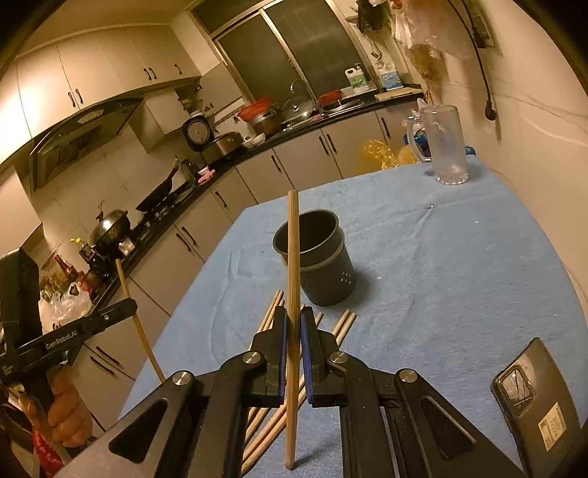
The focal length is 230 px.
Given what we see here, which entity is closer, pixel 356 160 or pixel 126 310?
pixel 126 310

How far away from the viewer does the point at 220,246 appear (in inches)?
22.95

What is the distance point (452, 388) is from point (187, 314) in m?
0.447

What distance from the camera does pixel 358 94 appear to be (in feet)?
4.634

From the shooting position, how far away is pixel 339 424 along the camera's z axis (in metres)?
0.166

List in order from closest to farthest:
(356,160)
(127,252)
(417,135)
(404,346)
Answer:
(404,346)
(417,135)
(127,252)
(356,160)

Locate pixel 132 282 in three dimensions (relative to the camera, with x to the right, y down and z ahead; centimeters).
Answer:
(-71.2, 12.8, 83.5)

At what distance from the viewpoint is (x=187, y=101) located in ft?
5.126

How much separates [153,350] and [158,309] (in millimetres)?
671

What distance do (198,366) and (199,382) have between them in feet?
0.928

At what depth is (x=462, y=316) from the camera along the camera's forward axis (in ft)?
0.599

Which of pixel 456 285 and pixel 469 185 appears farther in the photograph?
pixel 469 185

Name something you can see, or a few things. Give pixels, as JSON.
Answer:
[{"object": "black phone", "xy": [533, 408]}]

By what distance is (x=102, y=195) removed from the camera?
3.597 ft

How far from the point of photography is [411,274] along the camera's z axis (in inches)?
10.18

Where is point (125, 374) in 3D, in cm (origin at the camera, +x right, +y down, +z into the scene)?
(-73.3, 53.9, 70.2)

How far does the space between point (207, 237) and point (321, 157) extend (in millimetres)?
883

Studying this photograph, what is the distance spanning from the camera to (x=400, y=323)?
8.61 inches
